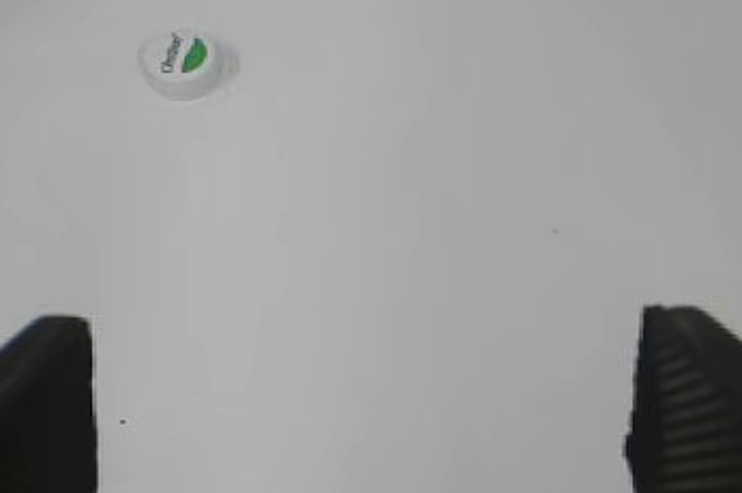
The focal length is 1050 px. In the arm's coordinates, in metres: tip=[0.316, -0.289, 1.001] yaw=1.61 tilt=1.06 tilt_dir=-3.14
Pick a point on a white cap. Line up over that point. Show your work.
White cap: at (179, 61)
Where the gripper would land: below the image
Gap right in the image ~ -0.061 m
Gap up in the image ~ 0.249 m
Image right, in the arm's axes = (cos(yaw), sin(yaw)) = (cos(1.61), sin(1.61)) = (-0.039, 0.999)
Image up, in the arm's axes = (-sin(yaw), cos(yaw)) = (-0.999, -0.039)
Move = gap right * image right + gap up * image up = -0.061 * (-0.039, 0.999) + 0.249 * (-0.999, -0.039) = (-0.246, -0.071) m
Target = tip + move = (0.316, -0.289) + (-0.246, -0.071) = (0.070, -0.360) m
Distance to move = sqrt((-0.246)**2 + (-0.071)**2) = 0.256 m
Lined up to begin with (within 0.02 m)? 0.256 >= 0.02, so no
